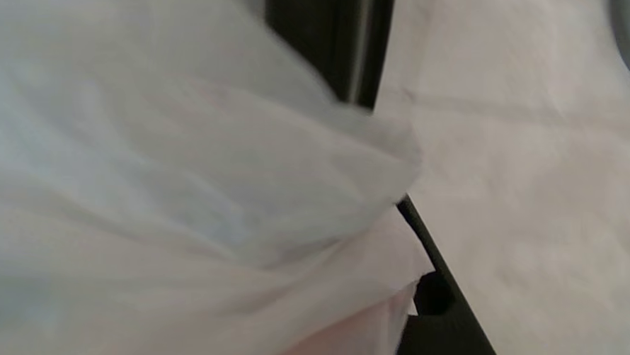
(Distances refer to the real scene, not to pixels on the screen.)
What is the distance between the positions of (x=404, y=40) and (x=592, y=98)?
5.04 inches

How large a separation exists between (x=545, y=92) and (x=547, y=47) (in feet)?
0.10

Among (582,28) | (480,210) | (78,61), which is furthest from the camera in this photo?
(480,210)

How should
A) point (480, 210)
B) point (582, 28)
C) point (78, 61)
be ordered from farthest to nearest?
point (480, 210), point (582, 28), point (78, 61)

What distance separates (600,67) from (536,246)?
139 millimetres

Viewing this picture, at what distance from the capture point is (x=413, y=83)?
31.3 cm

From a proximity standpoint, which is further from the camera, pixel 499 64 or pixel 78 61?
pixel 499 64

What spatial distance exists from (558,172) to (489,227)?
0.07m

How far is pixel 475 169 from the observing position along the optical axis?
1.085 ft

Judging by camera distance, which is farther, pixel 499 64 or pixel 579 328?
pixel 579 328

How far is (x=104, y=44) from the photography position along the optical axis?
0.19 meters

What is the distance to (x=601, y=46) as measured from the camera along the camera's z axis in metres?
0.28

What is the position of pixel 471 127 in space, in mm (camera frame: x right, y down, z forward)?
(110, -35, 318)

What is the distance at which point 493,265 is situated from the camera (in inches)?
14.32

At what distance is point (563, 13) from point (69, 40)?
271mm

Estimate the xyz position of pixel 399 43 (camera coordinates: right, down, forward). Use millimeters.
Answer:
(56, -89, 304)

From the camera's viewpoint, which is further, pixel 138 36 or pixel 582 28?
pixel 582 28

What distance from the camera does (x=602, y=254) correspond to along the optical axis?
0.34 metres

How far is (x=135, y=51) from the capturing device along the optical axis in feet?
0.63

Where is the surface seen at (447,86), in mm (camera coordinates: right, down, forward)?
(91, -62, 309)

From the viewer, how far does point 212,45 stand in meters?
0.19

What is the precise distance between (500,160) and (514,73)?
0.06 meters

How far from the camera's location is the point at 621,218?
1.059 ft
